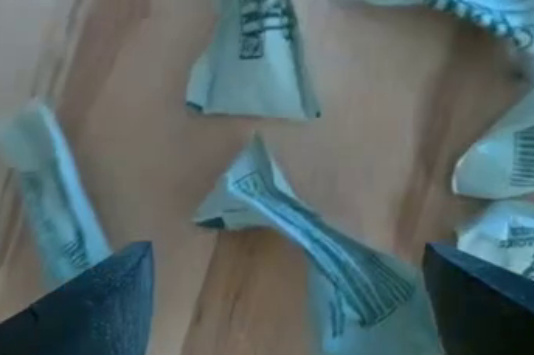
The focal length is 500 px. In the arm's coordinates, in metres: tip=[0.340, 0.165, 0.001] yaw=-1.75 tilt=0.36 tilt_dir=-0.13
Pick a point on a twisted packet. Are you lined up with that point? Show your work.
Twisted packet: pixel (325, 267)
Spot straight below the gripper: (298, 261)
Error right in the picture ~ 0.005 m
Error up in the picture ~ 0.000 m
Picture right, in the arm's axes = (cos(yaw), sin(yaw)) = (cos(-1.75), sin(-1.75)) = (-0.178, -0.984)
Picture up, in the arm's axes = (-sin(yaw), cos(yaw)) = (0.984, -0.178)
Move = error right * picture right + error up * picture up = 0.005 * (-0.178, -0.984) + 0.000 * (0.984, -0.178) = (-0.001, -0.005) m
Target = tip + move = (0.340, 0.165) + (-0.001, -0.005) = (0.339, 0.160) m
Distance to move = sqrt((-0.001)**2 + (-0.005)**2) = 0.005 m
Lined up (within 0.02 m)? 0.005 < 0.02, so yes
